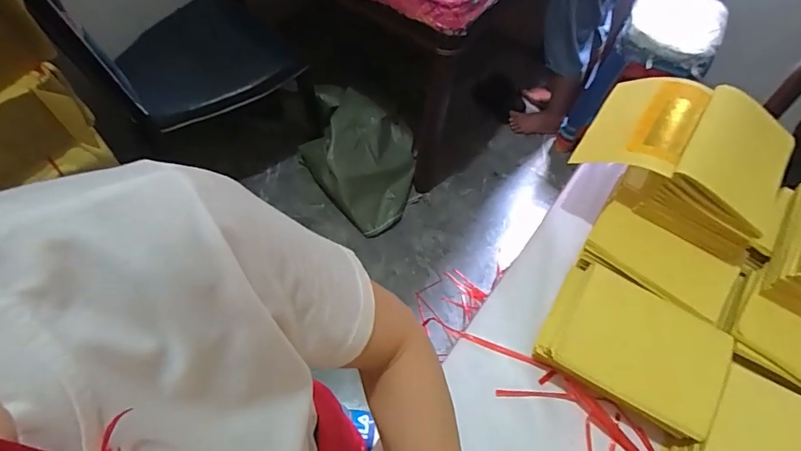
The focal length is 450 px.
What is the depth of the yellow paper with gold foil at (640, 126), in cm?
55.7
